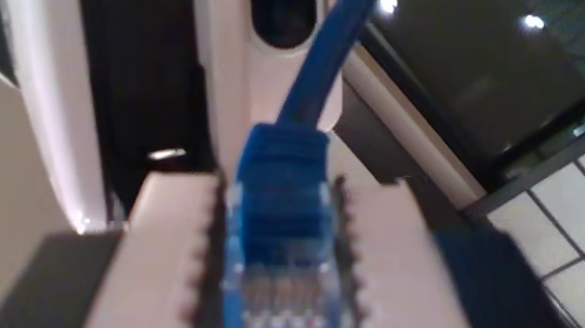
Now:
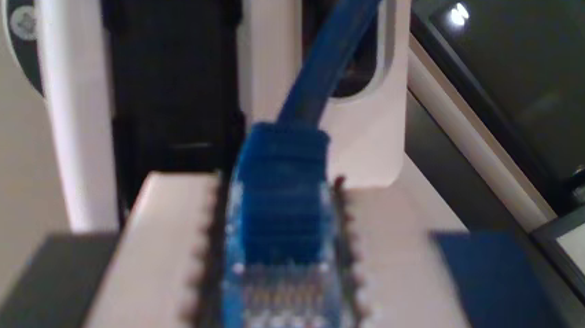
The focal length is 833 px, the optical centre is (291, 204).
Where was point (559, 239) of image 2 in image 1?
[489, 215]
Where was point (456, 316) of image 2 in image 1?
on the gripper
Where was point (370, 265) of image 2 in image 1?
moved
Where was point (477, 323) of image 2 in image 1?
on the gripper
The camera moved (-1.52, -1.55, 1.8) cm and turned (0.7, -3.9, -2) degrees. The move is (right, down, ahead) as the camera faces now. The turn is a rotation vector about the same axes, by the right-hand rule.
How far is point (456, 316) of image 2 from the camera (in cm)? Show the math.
Same point in image 1: it moves with the camera, so can't triangulate
Depth by eye ≈ 8.2 cm
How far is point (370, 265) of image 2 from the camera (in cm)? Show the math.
Same point in image 1: it moved, so can't triangulate
Depth by eye ≈ 9.2 cm
